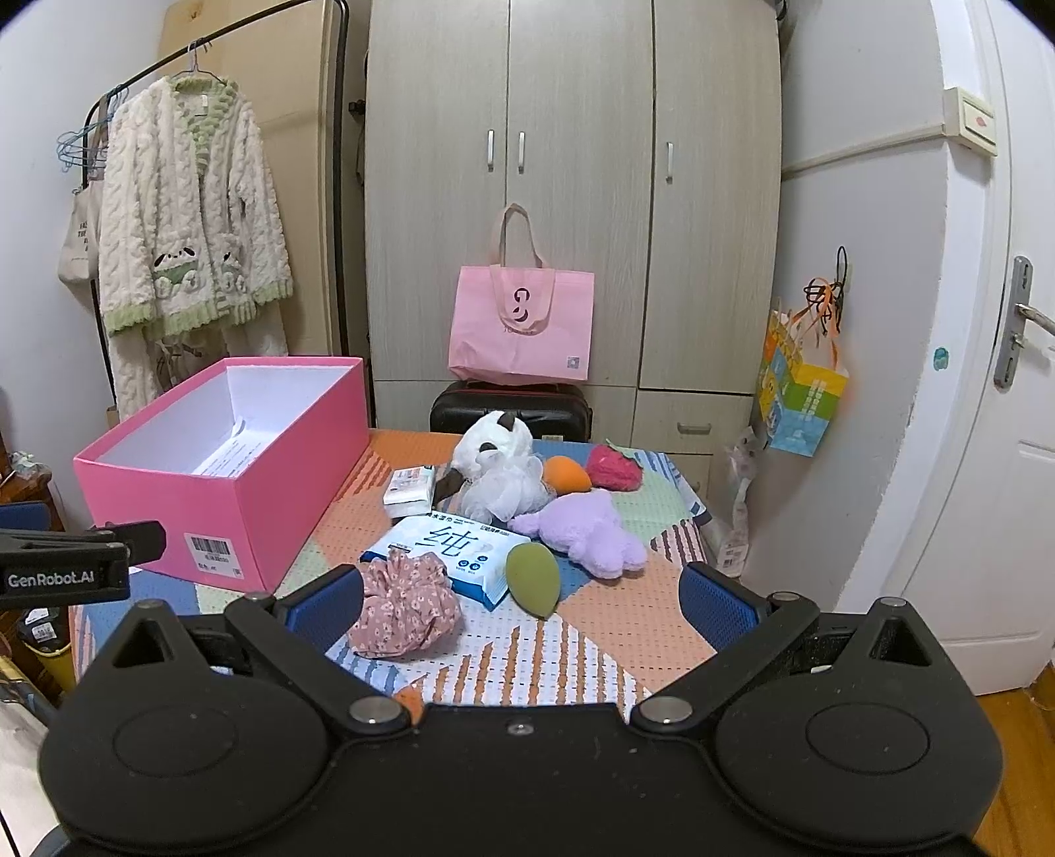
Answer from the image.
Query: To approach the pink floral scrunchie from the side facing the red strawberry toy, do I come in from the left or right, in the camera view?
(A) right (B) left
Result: A
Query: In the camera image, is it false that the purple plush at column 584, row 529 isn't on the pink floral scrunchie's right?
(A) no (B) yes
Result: B
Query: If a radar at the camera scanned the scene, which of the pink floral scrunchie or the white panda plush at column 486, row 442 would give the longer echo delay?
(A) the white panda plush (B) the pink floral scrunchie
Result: A
